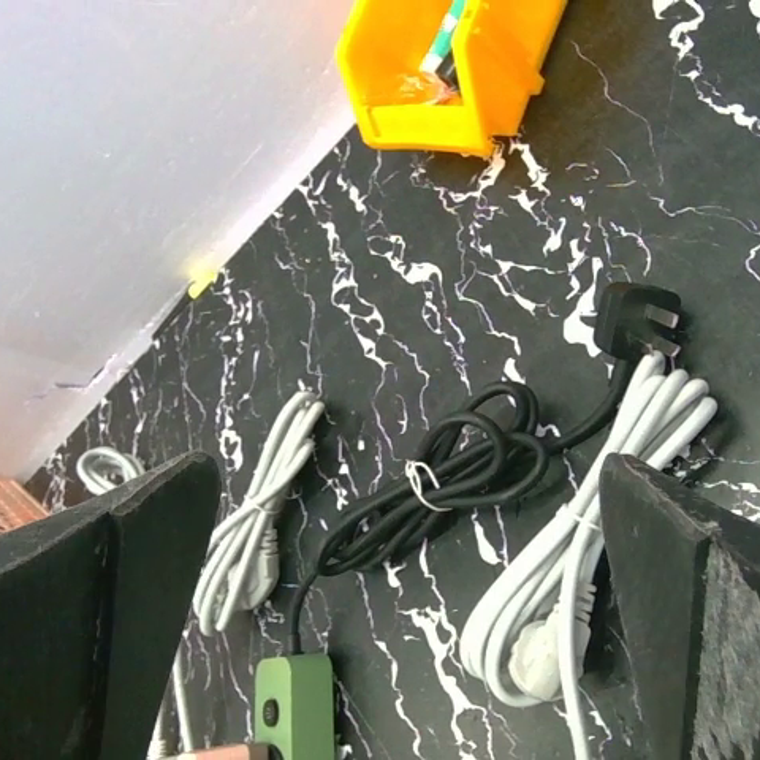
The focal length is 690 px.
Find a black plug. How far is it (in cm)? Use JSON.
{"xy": [637, 323], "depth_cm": 31.8}
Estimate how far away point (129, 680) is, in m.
0.107
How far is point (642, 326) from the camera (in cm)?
31.8
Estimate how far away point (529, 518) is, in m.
0.364
